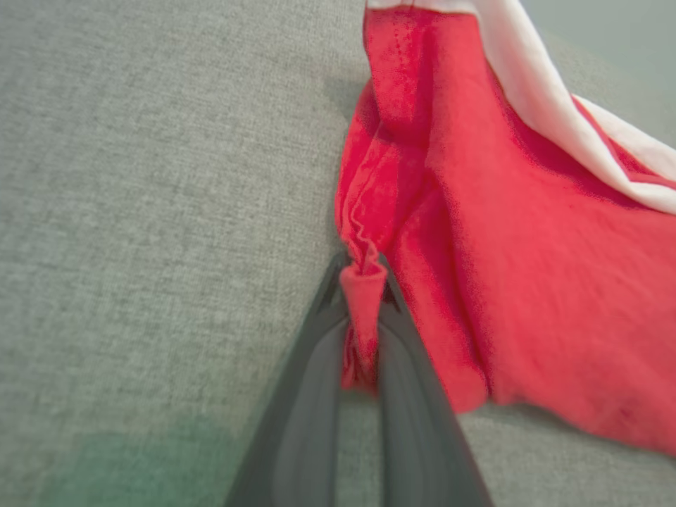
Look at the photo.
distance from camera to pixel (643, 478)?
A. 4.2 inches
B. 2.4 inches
A.
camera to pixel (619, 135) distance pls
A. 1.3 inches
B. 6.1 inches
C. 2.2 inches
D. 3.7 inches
B.
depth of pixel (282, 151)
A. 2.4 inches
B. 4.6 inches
B.
